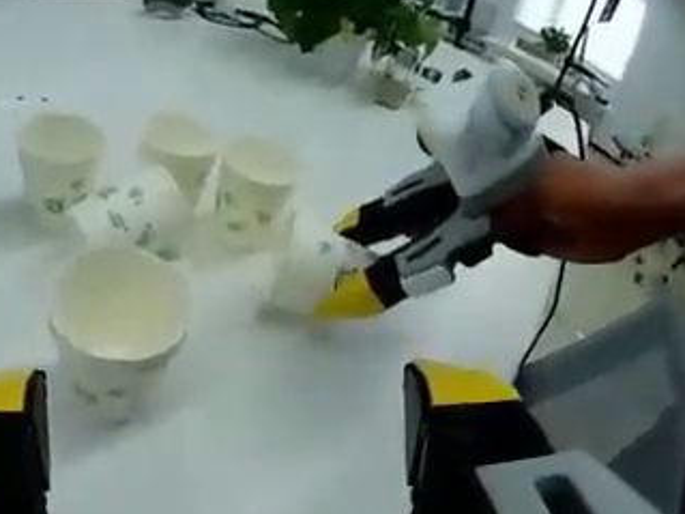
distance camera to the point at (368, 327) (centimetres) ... 40.0
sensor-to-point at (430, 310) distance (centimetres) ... 45.0
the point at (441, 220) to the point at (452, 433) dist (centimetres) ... 27.6
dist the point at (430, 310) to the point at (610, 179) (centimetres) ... 22.2
